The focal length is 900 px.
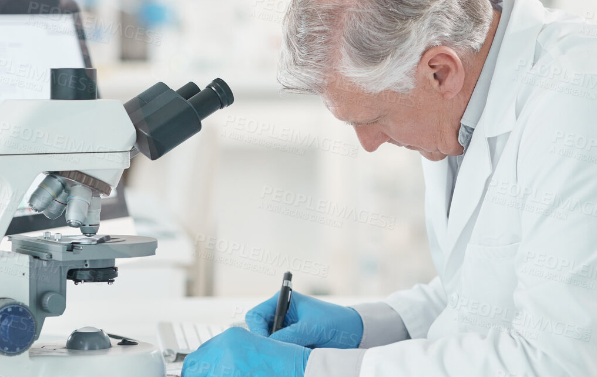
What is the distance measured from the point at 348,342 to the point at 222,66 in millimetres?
3635

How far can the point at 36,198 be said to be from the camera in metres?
0.92

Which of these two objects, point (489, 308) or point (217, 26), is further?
point (217, 26)

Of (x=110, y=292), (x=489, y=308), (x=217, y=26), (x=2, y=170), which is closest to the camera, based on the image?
(x=2, y=170)

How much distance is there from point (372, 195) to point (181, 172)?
1.25 meters

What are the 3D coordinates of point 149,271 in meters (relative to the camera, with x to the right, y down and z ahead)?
(-0.30, 0.16, 1.81)

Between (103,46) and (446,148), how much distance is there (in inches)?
131

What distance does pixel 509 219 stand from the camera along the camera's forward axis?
1084mm

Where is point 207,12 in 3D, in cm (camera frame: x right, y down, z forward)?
(-59, -115, 585)

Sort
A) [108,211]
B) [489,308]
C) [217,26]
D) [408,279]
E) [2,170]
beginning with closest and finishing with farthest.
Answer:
[2,170], [489,308], [108,211], [408,279], [217,26]

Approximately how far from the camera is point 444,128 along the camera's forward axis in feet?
3.90

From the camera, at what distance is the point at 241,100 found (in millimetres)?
4446

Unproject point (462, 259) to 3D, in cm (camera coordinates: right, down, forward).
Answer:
(22, 10, 123)

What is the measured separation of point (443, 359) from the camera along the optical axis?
0.95 metres

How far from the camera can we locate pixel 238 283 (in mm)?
4608

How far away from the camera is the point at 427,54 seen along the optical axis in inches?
42.3

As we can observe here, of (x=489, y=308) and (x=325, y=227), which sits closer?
(x=489, y=308)

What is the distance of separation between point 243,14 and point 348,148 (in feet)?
6.40

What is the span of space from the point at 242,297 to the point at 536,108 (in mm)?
686

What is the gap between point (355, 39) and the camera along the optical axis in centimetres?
104

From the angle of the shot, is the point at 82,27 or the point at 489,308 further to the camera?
the point at 82,27

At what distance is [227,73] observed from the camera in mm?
4287

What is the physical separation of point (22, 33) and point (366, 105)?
541mm
